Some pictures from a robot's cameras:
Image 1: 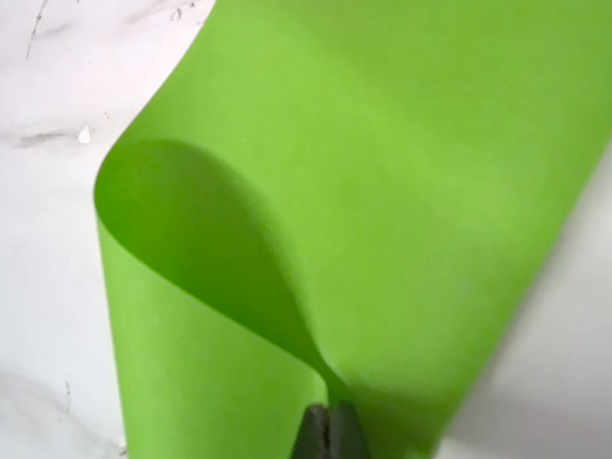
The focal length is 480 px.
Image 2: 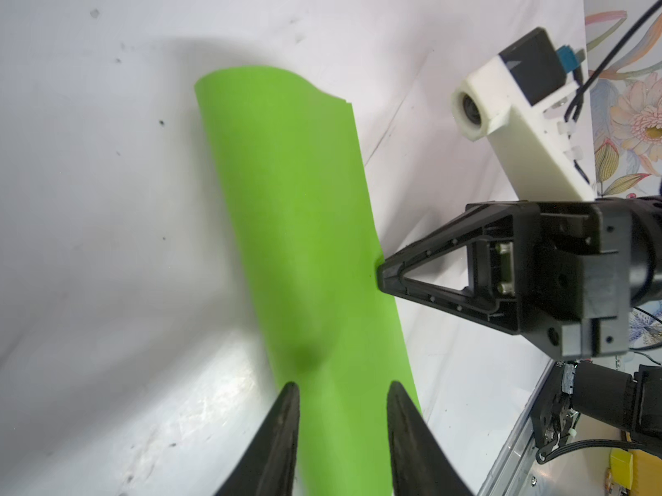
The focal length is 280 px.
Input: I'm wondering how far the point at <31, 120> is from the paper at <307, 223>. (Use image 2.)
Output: 9.0 centimeters
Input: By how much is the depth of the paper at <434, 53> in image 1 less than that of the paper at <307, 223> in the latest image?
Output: 3.3 centimeters
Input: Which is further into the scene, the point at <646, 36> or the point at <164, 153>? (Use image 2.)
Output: the point at <646, 36>
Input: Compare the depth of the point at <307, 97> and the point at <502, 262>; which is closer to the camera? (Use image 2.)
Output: the point at <307, 97>
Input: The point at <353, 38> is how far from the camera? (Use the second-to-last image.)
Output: 9.5 centimeters
